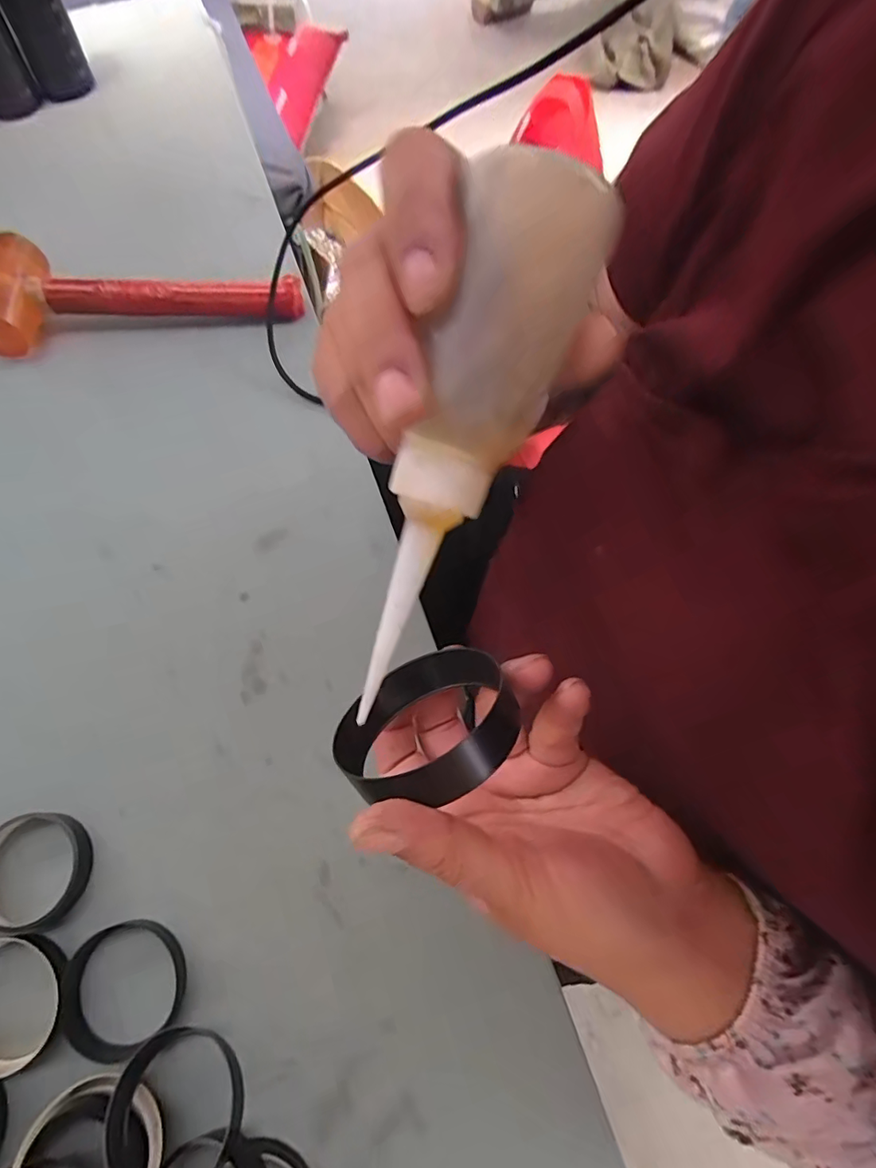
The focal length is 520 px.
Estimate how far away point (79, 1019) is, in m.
0.308
